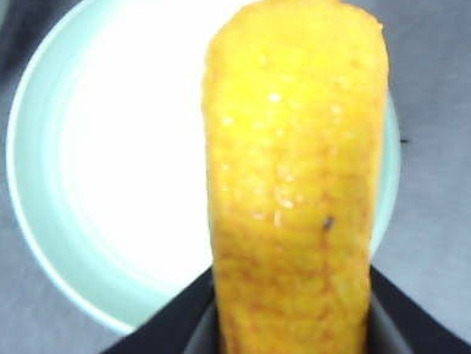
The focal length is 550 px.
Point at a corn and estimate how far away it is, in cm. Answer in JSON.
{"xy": [295, 183], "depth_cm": 9.1}
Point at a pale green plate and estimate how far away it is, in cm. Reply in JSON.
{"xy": [88, 183], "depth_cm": 29.7}
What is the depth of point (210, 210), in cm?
9.9
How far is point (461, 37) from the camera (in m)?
0.333
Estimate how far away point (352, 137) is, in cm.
9.4
